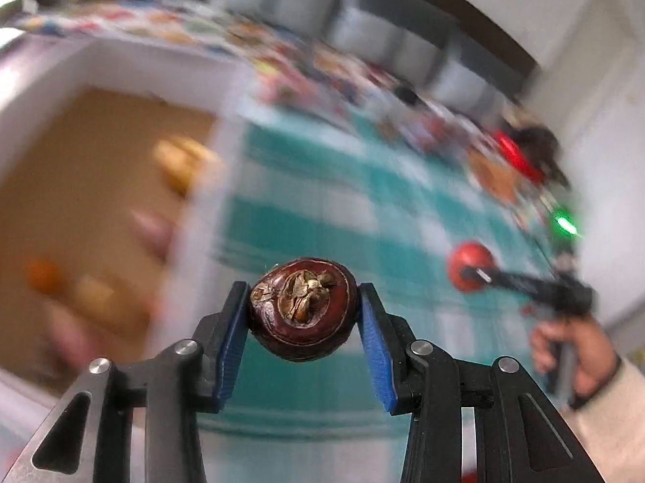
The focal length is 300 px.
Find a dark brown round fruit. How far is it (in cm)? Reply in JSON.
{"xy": [304, 307], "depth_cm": 10.3}
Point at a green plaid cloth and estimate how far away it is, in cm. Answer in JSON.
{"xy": [320, 191], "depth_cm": 44.0}
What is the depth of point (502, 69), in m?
1.261
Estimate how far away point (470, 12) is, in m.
1.156
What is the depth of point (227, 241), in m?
0.328
